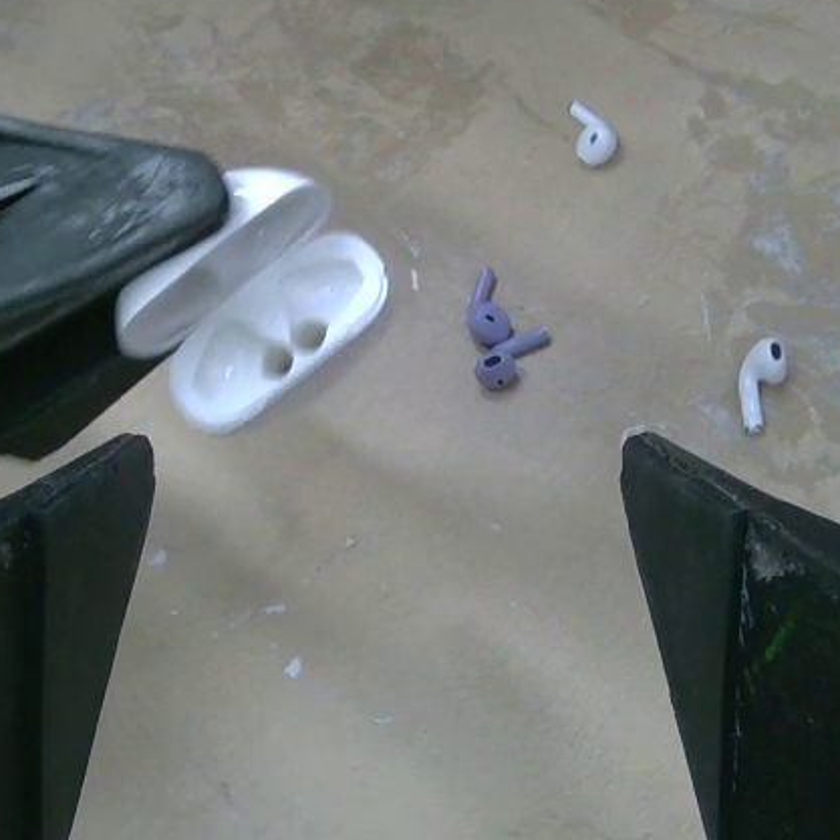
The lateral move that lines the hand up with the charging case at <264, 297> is 2.3 cm to the left.
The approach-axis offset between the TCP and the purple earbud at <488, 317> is 12.4 cm.
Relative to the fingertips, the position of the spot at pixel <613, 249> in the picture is higher.
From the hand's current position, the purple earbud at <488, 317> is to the right.
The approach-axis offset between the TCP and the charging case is 2.3 cm.
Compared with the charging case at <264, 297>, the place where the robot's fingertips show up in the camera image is lower.
